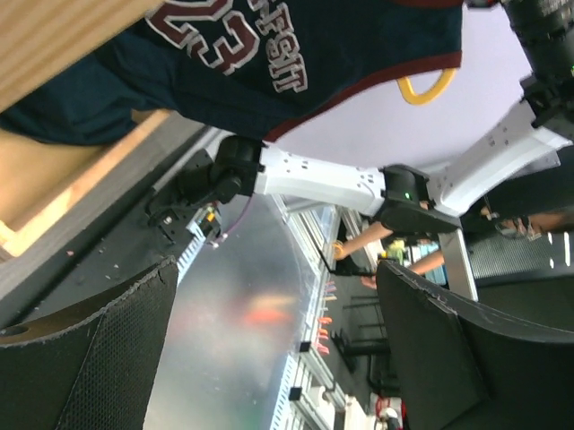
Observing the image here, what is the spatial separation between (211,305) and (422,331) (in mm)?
524

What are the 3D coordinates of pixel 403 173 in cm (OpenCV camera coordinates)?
(17.9, -6.8, 54.5)

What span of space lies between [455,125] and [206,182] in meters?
0.54

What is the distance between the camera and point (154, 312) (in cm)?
11.8

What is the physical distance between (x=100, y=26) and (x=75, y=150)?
291mm

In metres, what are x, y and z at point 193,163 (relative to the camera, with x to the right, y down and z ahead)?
(-0.165, -0.093, 0.613)

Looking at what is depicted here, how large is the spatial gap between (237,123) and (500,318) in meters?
0.41

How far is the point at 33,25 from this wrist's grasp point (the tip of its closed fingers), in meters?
0.18

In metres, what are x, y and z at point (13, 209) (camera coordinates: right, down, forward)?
(-0.273, -0.008, 0.346)

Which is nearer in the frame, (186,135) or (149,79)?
(149,79)

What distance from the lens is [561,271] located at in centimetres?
337.0

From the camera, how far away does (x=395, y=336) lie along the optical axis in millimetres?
122

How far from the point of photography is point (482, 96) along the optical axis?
0.70 meters

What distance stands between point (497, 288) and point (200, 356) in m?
3.91

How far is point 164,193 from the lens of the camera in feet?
1.75

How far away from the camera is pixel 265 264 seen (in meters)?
0.78

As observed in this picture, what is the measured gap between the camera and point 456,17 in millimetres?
313

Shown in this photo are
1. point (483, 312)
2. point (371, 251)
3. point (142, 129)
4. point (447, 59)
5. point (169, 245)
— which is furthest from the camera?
point (371, 251)

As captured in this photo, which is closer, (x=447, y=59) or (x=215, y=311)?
(x=447, y=59)

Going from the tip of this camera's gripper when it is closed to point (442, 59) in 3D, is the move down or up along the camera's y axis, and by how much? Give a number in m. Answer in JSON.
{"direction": "up", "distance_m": 0.164}

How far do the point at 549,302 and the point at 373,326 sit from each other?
5.834 ft

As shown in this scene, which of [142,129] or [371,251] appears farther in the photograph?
[371,251]

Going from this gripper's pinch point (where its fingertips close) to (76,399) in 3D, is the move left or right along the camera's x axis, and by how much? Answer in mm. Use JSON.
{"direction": "left", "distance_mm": 41}

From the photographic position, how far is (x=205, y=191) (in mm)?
541

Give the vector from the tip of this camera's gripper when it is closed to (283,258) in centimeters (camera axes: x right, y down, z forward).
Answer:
(-0.6, 8.3, 71.5)

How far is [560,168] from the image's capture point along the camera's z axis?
0.74m

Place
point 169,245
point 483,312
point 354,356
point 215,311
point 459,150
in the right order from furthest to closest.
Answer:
point 354,356
point 459,150
point 215,311
point 169,245
point 483,312
